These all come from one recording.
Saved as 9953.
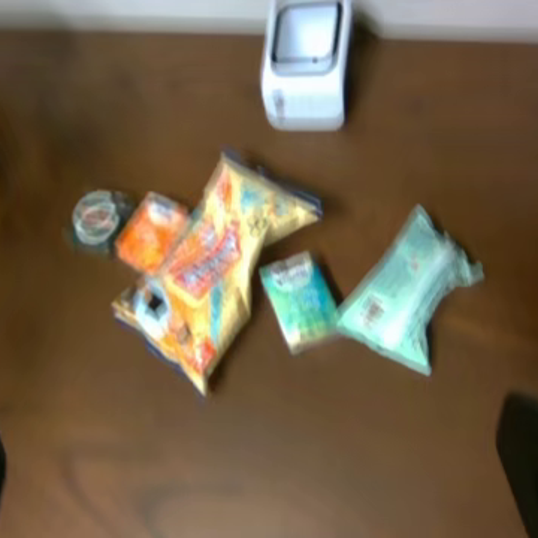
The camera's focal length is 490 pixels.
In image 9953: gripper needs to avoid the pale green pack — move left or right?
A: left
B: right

A

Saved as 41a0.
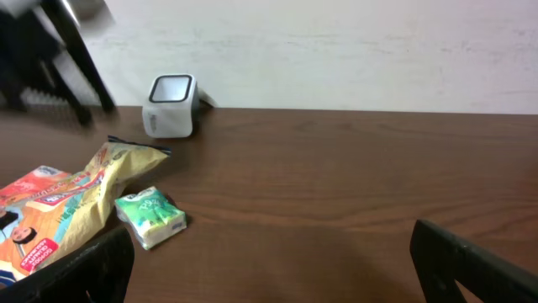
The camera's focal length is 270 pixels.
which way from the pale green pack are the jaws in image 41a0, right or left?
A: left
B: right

B

